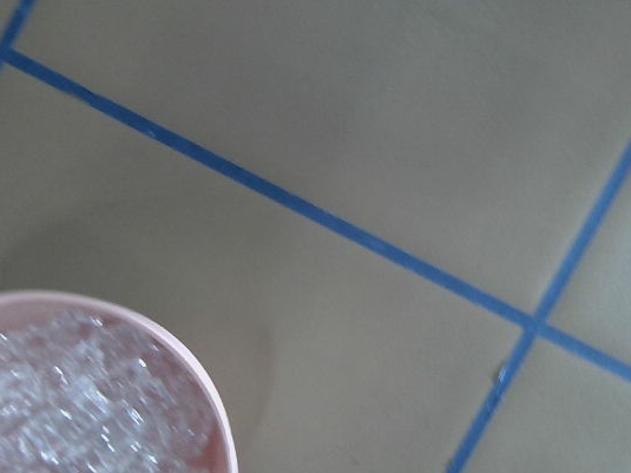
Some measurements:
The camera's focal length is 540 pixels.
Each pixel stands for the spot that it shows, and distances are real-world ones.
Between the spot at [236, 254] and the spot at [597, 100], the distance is 11in.
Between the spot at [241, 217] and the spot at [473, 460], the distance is 9in.
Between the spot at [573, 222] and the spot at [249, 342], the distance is 9in.
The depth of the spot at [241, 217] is 15in.
